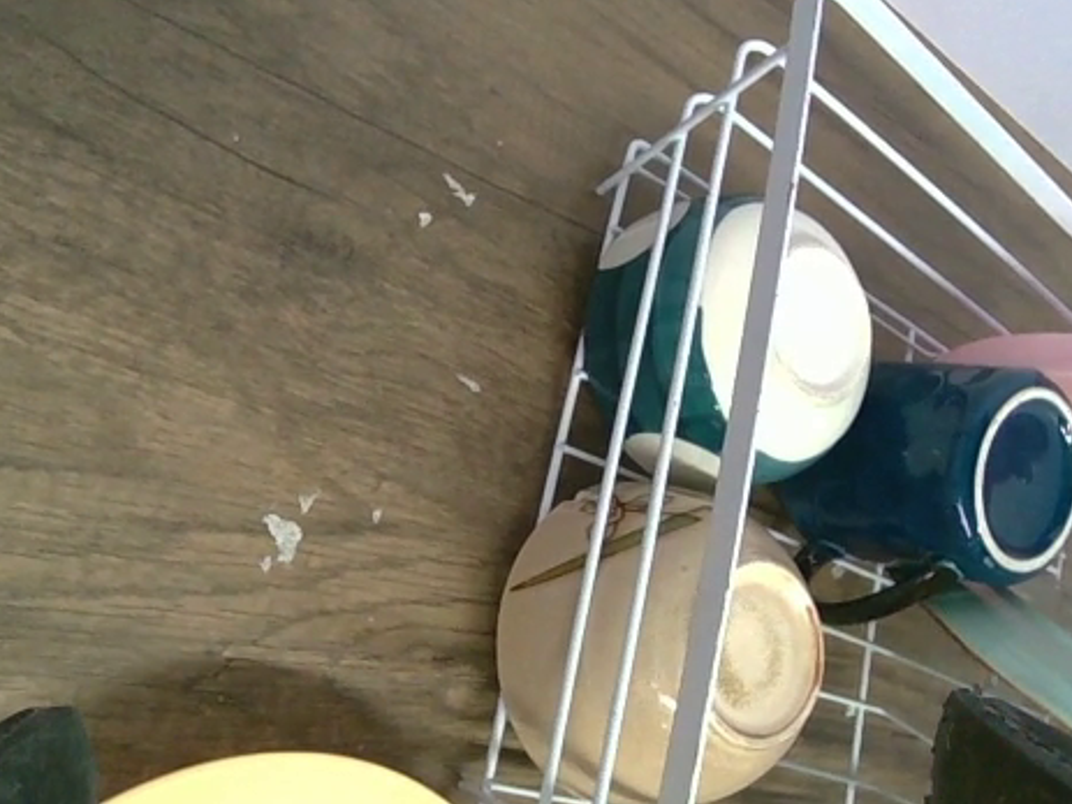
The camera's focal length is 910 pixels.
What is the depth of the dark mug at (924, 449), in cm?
35.3
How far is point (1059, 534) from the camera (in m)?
0.35
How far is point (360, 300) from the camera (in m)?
0.30
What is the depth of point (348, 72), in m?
0.31
